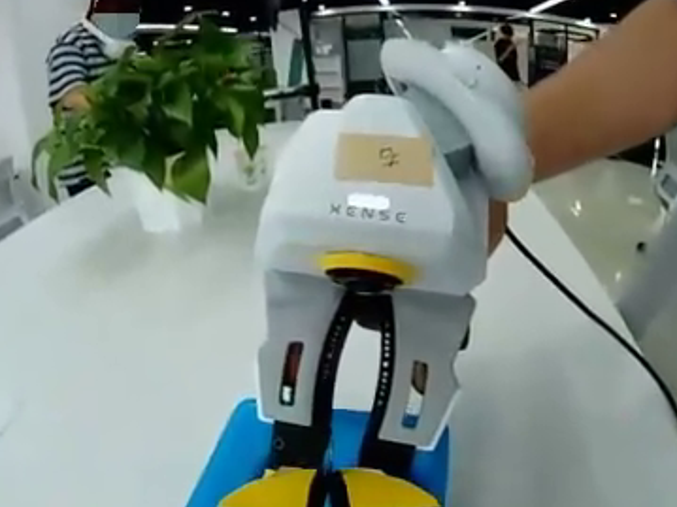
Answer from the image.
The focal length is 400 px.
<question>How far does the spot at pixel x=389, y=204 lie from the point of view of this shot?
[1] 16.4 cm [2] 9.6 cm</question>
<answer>[2]</answer>
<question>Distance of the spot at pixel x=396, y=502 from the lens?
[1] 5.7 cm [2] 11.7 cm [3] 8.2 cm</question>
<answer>[3]</answer>
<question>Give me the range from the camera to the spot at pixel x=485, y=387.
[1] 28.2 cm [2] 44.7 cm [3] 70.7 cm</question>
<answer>[1]</answer>
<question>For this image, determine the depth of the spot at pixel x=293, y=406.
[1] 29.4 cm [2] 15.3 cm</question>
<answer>[2]</answer>
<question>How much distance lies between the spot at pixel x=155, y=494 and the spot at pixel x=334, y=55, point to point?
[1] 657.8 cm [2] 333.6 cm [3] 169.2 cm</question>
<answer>[1]</answer>
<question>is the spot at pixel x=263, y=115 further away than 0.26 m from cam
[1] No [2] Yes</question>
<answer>[2]</answer>
